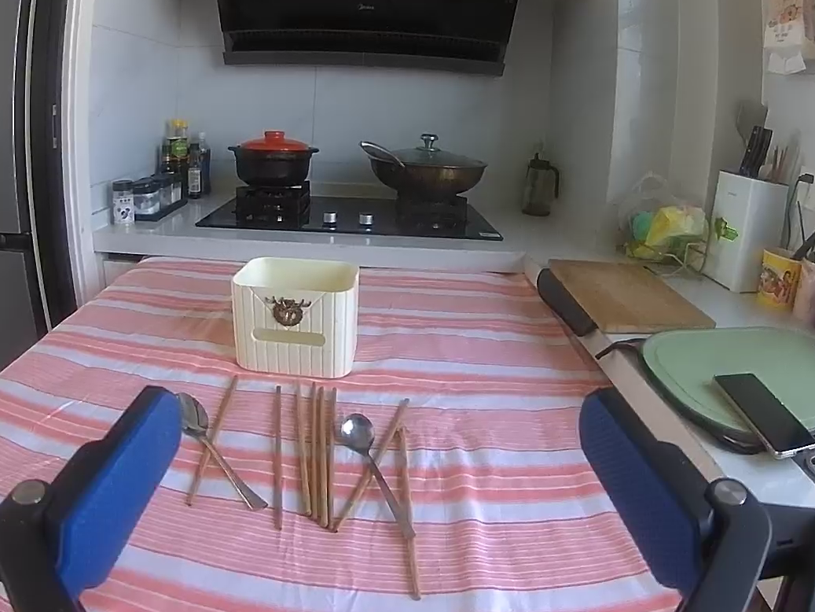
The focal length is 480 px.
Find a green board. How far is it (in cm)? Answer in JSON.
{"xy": [777, 363], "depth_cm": 50.6}
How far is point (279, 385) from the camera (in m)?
0.594
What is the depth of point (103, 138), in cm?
106.0
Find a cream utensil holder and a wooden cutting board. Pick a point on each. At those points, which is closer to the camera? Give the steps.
Cream utensil holder: at (292, 306), depth ≈ 60.5 cm
Wooden cutting board: at (624, 299), depth ≈ 73.9 cm
Comparison: 60.5 < 73.9
Answer: cream utensil holder
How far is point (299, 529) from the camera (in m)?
0.374
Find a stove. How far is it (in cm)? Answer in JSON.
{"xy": [253, 207], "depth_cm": 127.8}
